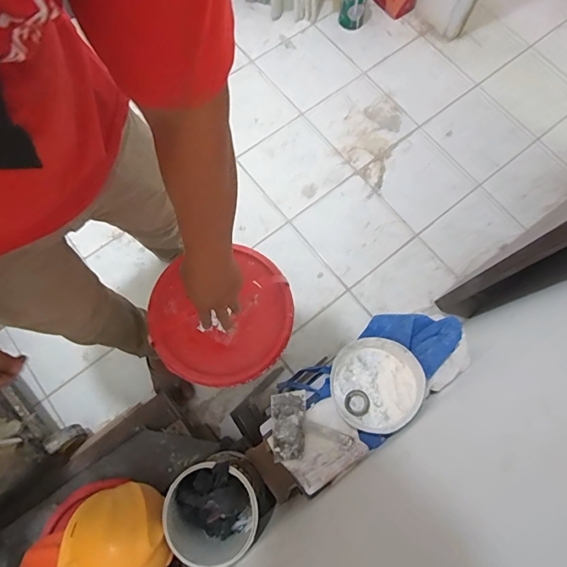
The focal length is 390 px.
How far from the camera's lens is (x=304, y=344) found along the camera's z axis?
1230 mm

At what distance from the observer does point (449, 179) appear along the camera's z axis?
1.40m

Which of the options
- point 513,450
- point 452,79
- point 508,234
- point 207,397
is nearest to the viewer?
point 513,450

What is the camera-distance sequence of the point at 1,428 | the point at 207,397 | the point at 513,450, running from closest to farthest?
the point at 513,450, the point at 1,428, the point at 207,397

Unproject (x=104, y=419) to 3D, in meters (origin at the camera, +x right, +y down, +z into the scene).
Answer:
(-0.522, 0.398, 1.138)

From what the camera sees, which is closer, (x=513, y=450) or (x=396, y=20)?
(x=513, y=450)

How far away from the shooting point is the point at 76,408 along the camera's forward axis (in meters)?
1.14

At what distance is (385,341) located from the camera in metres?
0.77

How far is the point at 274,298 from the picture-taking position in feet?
2.77

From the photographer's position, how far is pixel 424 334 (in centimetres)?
77.4

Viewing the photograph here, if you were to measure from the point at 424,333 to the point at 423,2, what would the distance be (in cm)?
147.9

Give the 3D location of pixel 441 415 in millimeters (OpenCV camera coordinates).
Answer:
(328, 275, 809)

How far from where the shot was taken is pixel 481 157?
1.40 metres

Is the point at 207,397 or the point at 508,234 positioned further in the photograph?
the point at 508,234

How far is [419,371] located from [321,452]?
0.24 metres

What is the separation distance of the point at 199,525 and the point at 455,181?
131.4cm

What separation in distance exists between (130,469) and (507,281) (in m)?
1.10

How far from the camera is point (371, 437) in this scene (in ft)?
2.43

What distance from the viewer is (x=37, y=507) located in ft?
3.12

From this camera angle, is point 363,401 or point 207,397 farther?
point 207,397

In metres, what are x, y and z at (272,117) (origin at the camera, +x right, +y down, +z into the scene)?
(-0.039, -0.600, 1.409)

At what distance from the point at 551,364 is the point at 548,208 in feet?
2.84

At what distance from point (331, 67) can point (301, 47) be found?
0.15m
